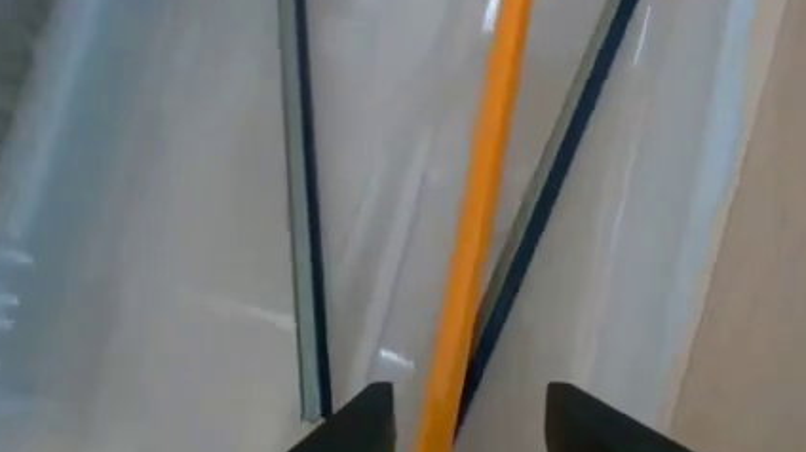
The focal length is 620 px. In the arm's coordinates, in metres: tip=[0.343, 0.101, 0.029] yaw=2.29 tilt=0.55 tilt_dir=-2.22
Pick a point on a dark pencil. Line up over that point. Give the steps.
Dark pencil: pixel (556, 177)
Spot straight below the gripper: (479, 416)
Gap right in the image ≈ 0.018 m
Gap up in the image ≈ 0.056 m
Image right, in the arm's axes = (cos(yaw), sin(yaw)) = (cos(2.29), sin(2.29)) = (-0.659, 0.752)
Image up, in the arm's axes = (-sin(yaw), cos(yaw)) = (-0.752, -0.659)
Move = gap right * image right + gap up * image up = 0.018 * (-0.659, 0.752) + 0.056 * (-0.752, -0.659) = (-0.054, -0.023) m
New position = tip + move = (0.343, 0.101) + (-0.054, -0.023) = (0.289, 0.078) m
Distance to move = sqrt((-0.054)^2 + (-0.023)^2) = 0.059 m
Lined up before moving (within 0.02 m)? 0.059 >= 0.02, so no
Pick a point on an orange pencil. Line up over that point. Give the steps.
Orange pencil: pixel (470, 264)
Spot straight below the gripper: (479, 416)
Gap right in the image ≈ -0.001 m
Gap up in the image ≈ 0.032 m
Image right, in the arm's axes = (cos(yaw), sin(yaw)) = (cos(2.29), sin(2.29)) = (-0.659, 0.752)
Image up, in the arm's axes = (-sin(yaw), cos(yaw)) = (-0.752, -0.659)
Move = gap right * image right + gap up * image up = -0.001 * (-0.659, 0.752) + 0.032 * (-0.752, -0.659) = (-0.023, -0.022) m
New position = tip + move = (0.343, 0.101) + (-0.023, -0.022) = (0.320, 0.079) m
Distance to move = sqrt((-0.023)^2 + (-0.022)^2) = 0.032 m
Lined up before moving (within 0.02 m)? 0.032 >= 0.02, so no
